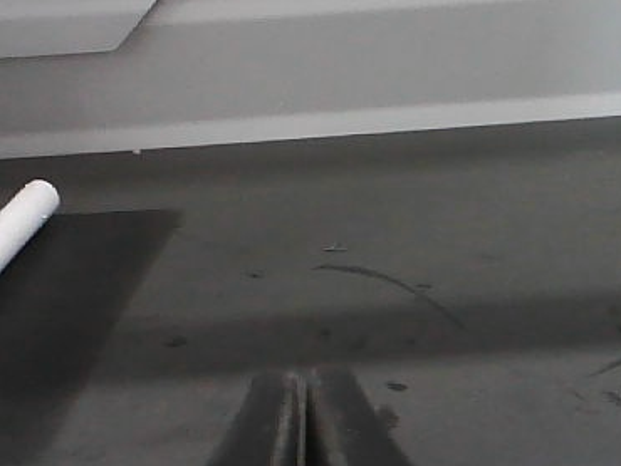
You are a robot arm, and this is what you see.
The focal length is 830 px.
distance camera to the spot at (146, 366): 54.4cm
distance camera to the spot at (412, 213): 78.1cm
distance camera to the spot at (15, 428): 48.6cm
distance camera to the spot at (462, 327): 57.0cm
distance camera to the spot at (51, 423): 48.8cm
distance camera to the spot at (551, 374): 50.8cm
